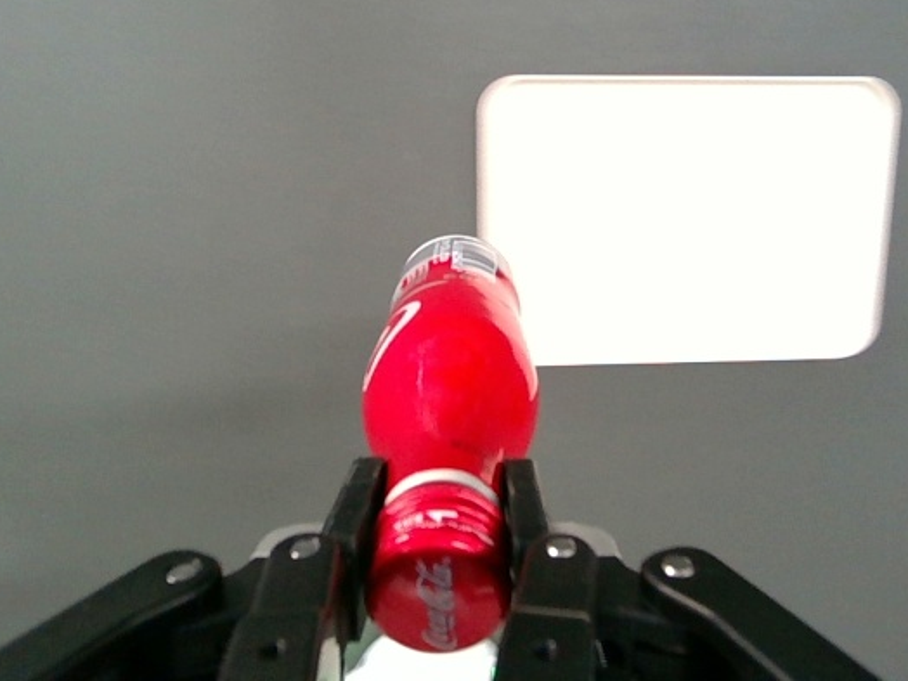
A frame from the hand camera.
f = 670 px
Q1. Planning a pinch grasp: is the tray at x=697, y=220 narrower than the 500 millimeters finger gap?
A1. Yep.

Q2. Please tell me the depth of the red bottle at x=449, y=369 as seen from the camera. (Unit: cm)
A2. 16.6 centimeters.

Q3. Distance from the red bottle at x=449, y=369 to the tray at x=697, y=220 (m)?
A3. 0.506 meters.

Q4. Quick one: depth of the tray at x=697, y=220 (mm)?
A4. 621 millimeters.

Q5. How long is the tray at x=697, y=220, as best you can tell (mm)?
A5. 394 millimeters.

